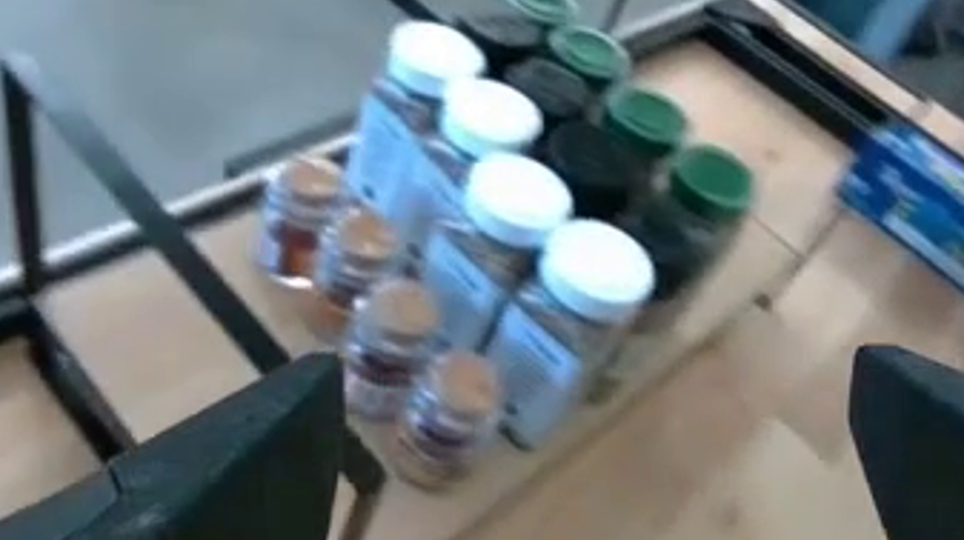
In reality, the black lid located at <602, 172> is 0.049 meters wide.
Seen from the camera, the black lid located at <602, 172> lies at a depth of 0.419 meters.
